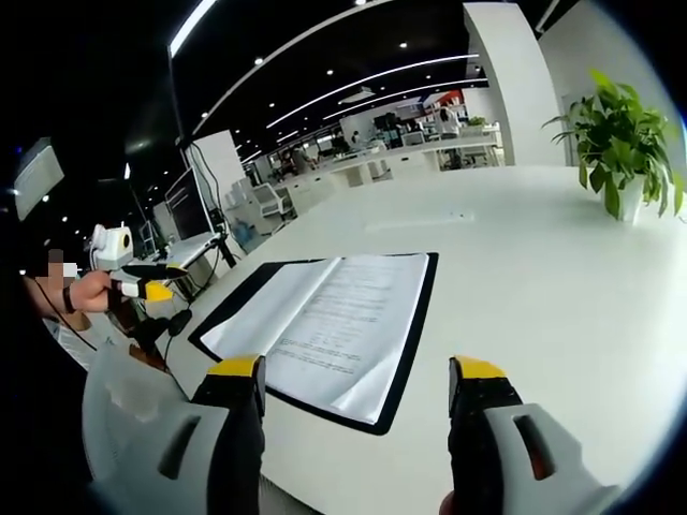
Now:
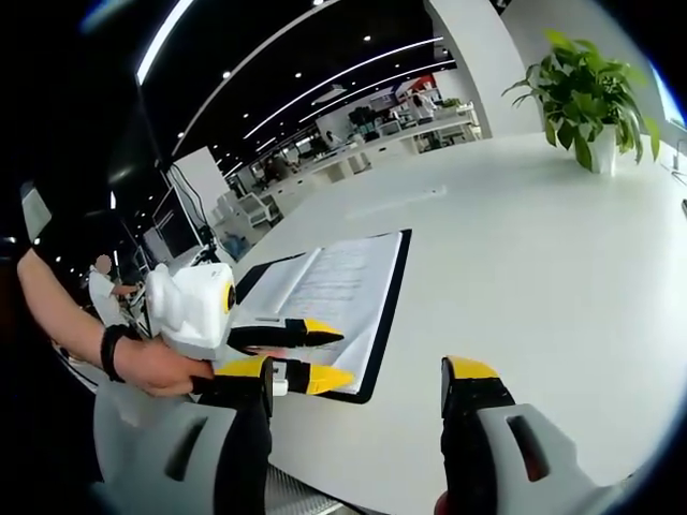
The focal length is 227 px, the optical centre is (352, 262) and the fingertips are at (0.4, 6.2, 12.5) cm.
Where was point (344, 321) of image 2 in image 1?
[364, 344]
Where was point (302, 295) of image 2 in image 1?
[319, 308]
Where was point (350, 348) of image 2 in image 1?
[370, 374]
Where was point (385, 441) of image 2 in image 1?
[400, 471]
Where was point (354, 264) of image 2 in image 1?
[378, 283]
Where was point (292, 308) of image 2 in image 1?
[307, 321]
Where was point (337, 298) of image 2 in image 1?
[358, 318]
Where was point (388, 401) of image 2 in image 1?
[405, 432]
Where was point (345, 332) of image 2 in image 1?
[365, 356]
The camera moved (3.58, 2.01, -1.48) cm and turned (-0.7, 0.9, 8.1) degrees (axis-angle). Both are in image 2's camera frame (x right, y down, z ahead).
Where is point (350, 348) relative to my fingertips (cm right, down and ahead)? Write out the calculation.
In image 1: (370, 374)
Lens distortion: too large to triangulate
Depth ≈ 23.5 cm
Right of the camera ≈ -0.2 cm
Down from the camera ≈ 9.3 cm
Offset = (right, down, depth) - fingertips = (-0.2, 9.3, 23.5) - (0.4, 6.2, 12.5) = (-0.6, 3.1, 11.0) cm
Between the fingers? no
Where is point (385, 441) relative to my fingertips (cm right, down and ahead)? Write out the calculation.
In image 1: (400, 471)
Lens distortion: too large to triangulate
Depth ≈ 14.4 cm
Right of the camera ≈ 2.8 cm
Down from the camera ≈ 14.9 cm
Offset = (right, down, depth) - fingertips = (2.8, 14.9, 14.4) - (0.4, 6.2, 12.5) = (2.4, 8.7, 1.9) cm
Between the fingers? no
